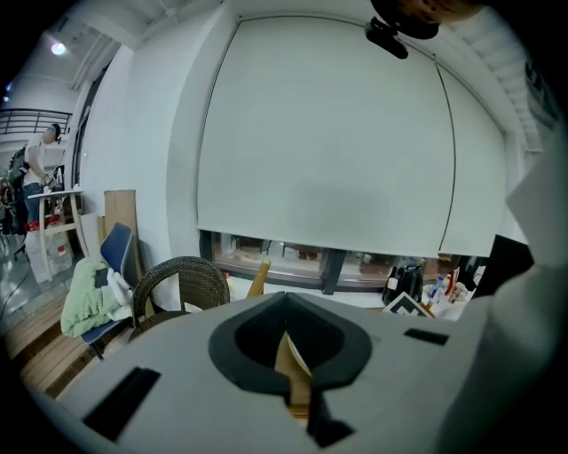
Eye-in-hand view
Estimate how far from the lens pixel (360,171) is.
Around 619 millimetres.

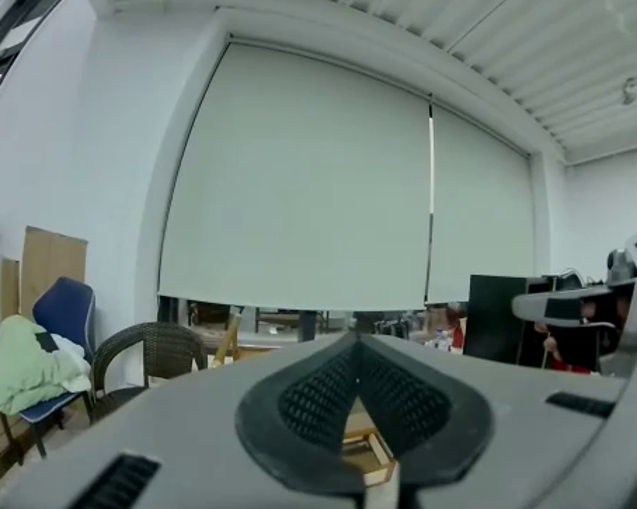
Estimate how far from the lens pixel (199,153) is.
Around 1144 millimetres.

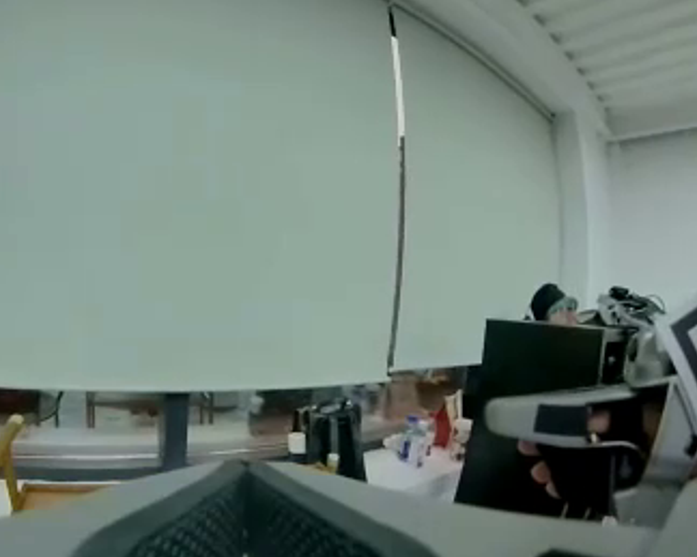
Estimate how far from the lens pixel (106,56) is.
Around 712 millimetres.

